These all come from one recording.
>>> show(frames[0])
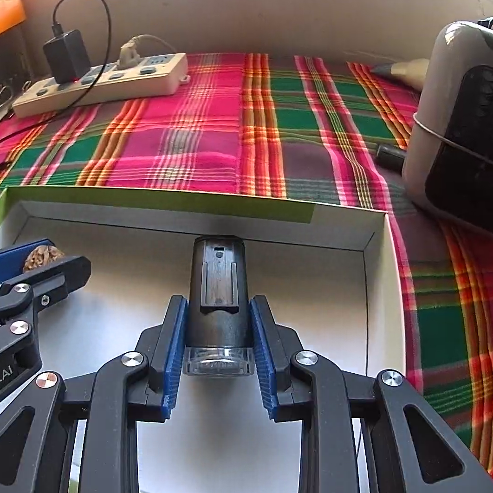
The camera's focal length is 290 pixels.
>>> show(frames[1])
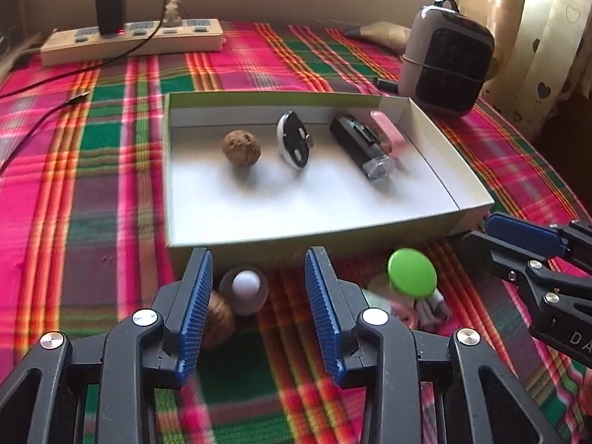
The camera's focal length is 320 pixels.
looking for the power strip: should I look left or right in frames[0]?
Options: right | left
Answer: left
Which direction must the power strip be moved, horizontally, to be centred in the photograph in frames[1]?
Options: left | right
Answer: right
